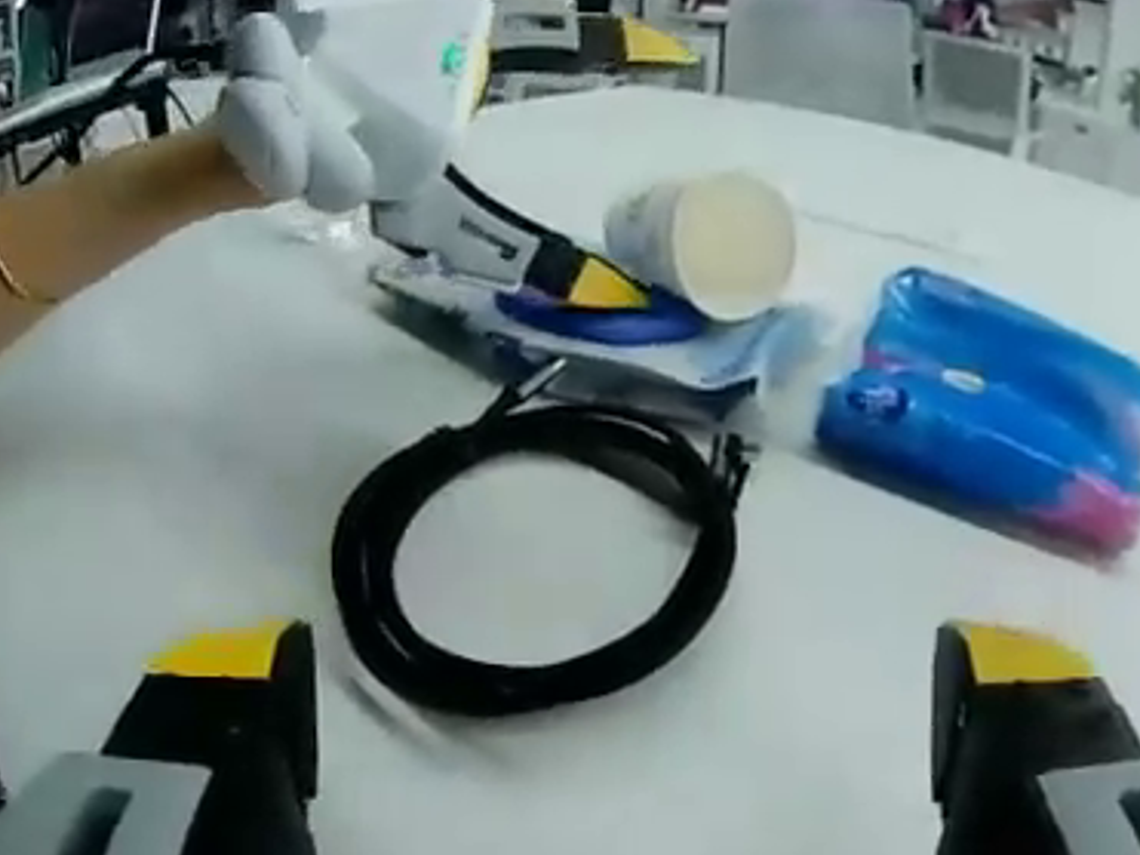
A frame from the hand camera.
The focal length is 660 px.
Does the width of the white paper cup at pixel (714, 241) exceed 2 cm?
Yes

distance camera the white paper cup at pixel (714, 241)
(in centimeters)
Approximately 28.5 cm

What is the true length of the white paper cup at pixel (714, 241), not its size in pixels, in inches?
Approximately 3.6 in

